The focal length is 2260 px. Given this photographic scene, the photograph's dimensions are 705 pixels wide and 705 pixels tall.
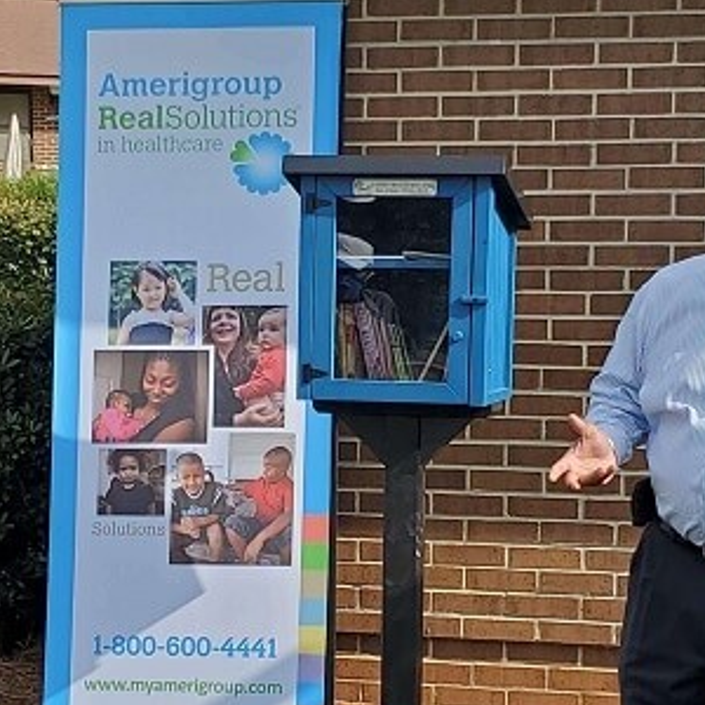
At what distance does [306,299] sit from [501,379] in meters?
0.59

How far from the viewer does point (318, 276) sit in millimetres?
5989

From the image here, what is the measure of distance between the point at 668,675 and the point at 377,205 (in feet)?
5.89

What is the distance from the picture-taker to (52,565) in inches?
270

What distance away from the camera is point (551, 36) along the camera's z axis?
23.0ft

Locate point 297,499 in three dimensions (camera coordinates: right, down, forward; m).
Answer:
(-0.17, 0.44, 6.77)

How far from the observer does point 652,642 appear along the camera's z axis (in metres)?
4.74

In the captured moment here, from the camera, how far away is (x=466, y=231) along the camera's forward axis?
5937 millimetres

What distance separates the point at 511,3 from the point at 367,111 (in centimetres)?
55

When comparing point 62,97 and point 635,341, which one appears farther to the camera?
point 62,97

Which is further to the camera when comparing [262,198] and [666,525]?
[262,198]

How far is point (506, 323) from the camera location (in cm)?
624

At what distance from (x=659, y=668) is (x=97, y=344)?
265 cm

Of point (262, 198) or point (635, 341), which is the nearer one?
point (635, 341)

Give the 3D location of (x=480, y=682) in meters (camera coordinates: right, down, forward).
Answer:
(0.41, 1.06, 7.22)

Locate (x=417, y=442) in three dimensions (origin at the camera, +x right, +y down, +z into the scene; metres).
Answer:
(0.17, 0.25, 6.13)

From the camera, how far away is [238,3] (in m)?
6.84

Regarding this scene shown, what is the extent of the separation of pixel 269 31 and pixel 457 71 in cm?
63

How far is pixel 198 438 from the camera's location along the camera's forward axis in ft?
22.3

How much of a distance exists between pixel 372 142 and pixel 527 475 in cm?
115

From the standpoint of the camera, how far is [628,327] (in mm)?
4877
